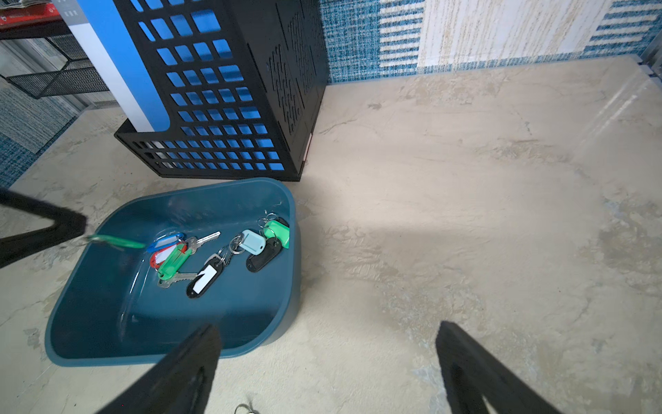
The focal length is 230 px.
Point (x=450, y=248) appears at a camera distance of 25.5 cm.
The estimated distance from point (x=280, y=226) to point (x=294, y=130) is 12.2 cm.
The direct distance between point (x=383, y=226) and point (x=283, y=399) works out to 19.2 cm.
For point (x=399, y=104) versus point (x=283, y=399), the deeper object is point (x=399, y=104).
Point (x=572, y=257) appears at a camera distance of 23.0 cm.
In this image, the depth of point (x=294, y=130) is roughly 31.6 cm.
